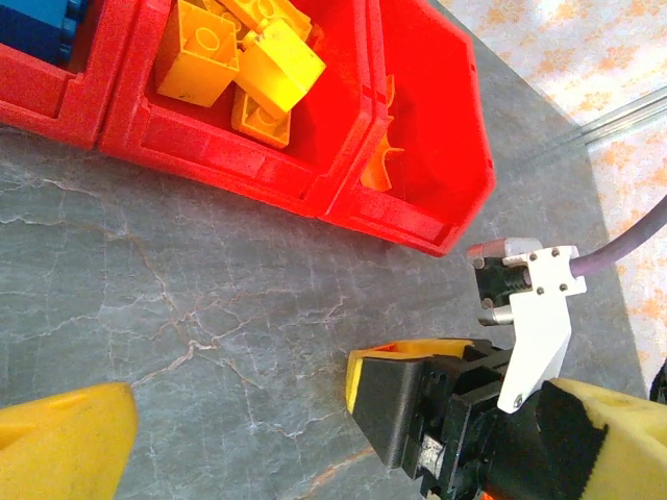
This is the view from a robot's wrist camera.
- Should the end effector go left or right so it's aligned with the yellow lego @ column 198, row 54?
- Hmm, left.
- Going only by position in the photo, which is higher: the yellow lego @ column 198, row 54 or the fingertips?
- In the photo, the yellow lego @ column 198, row 54 appears higher than the fingertips.
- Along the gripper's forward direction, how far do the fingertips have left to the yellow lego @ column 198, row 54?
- Around 0.164 m to go.
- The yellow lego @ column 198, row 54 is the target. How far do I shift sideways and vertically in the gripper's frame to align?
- It's 0.071 m to the left and 0.072 m up in the gripper's frame.
